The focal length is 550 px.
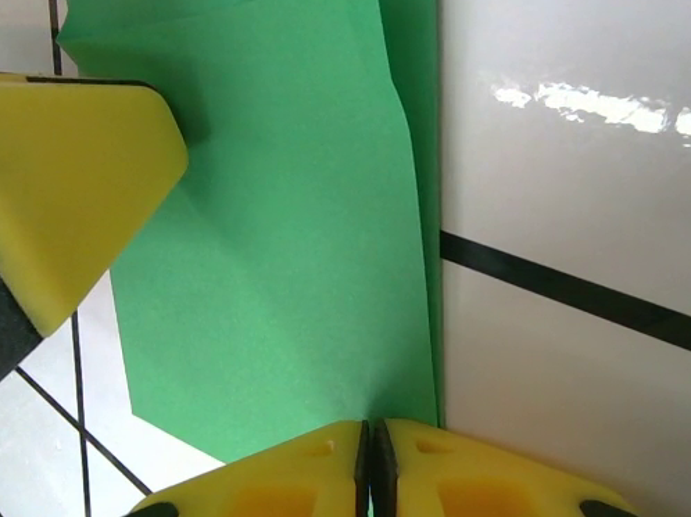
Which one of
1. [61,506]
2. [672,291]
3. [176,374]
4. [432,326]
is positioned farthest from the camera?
[61,506]

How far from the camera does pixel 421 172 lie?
76mm

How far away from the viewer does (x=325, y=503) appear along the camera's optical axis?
0.212ft

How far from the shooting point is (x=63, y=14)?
12.7 cm

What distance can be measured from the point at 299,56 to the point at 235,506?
6.4 centimetres

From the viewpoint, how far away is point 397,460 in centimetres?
7.4

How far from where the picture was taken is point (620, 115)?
0.060m

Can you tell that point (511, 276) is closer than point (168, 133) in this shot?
Yes

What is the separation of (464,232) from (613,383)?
27mm

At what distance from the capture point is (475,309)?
77mm

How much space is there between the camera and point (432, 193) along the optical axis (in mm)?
76

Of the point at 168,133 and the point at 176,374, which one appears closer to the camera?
the point at 168,133

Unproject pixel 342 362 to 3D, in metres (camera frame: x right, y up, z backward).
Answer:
(-0.001, -0.018, -0.095)

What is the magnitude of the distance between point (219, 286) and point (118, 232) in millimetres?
30

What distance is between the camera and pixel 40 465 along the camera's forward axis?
0.685 ft

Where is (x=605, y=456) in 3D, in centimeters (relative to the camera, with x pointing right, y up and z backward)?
(3.4, -2.6, -7.0)

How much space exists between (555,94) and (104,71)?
0.095 metres

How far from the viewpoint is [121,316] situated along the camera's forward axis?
140 millimetres

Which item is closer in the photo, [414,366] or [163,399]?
[414,366]

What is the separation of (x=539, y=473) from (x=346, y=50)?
6.3cm

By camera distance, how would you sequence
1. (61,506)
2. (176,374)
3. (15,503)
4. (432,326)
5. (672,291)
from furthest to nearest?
(15,503) > (61,506) > (176,374) > (432,326) > (672,291)

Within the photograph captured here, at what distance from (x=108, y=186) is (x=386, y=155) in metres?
0.042

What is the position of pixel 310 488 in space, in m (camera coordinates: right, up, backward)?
(-0.004, -0.029, -0.069)
